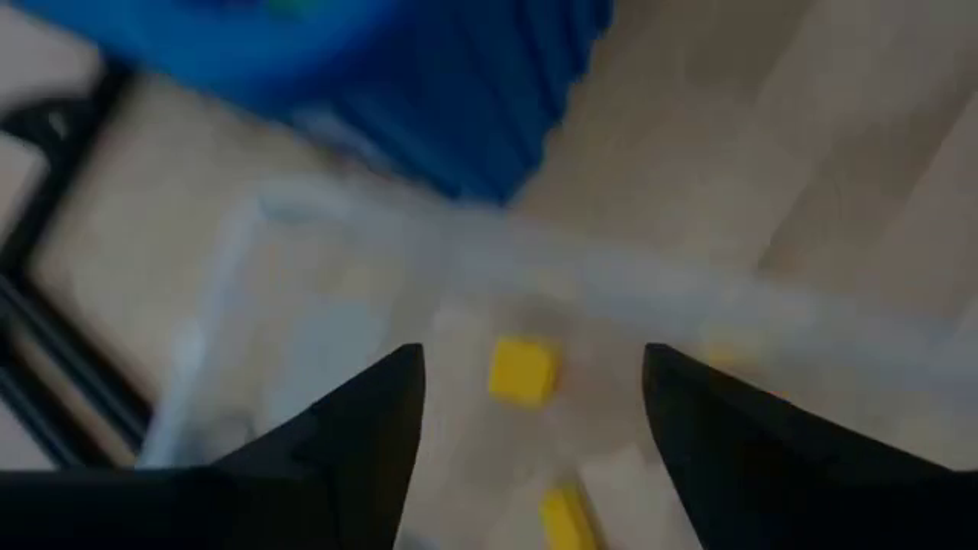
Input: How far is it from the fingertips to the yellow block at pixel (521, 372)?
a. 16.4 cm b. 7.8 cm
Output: a
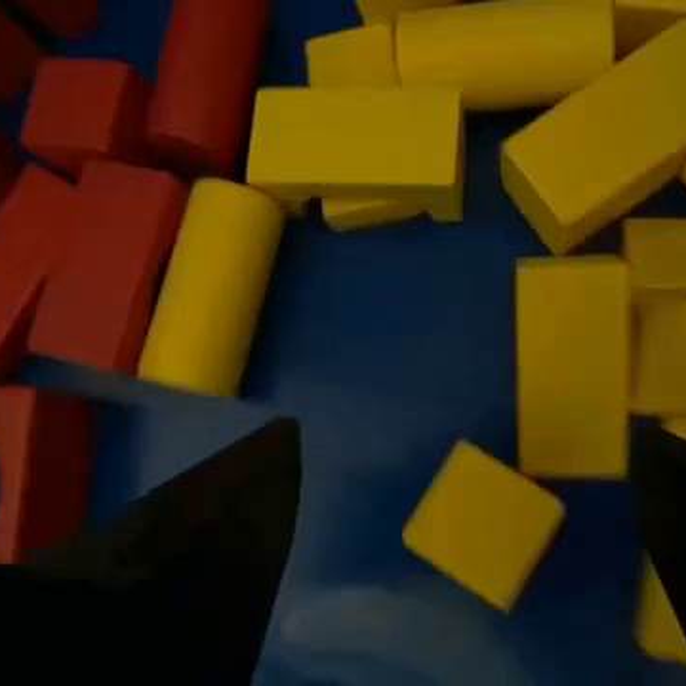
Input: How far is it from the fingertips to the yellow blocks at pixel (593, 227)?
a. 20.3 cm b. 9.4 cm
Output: b
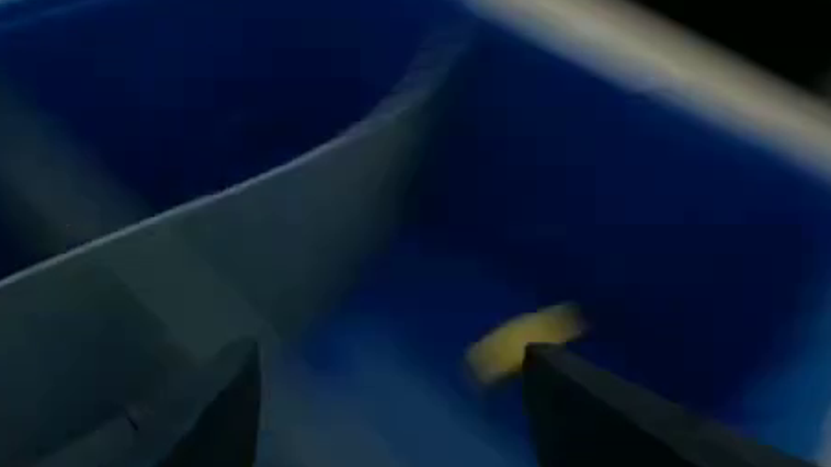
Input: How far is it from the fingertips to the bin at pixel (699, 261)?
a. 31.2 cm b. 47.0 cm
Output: a
